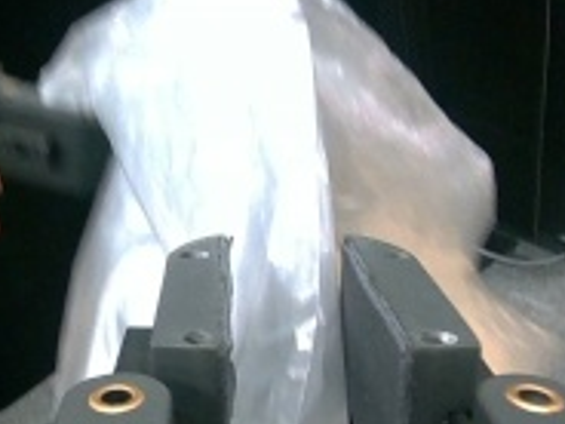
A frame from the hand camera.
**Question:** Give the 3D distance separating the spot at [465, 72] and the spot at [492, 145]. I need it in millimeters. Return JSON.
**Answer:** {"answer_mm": 182}

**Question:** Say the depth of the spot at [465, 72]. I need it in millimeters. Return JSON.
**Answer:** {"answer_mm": 1494}

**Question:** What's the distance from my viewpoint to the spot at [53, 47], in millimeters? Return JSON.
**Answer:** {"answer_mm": 1117}

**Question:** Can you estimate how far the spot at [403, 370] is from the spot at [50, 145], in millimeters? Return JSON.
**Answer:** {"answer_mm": 146}

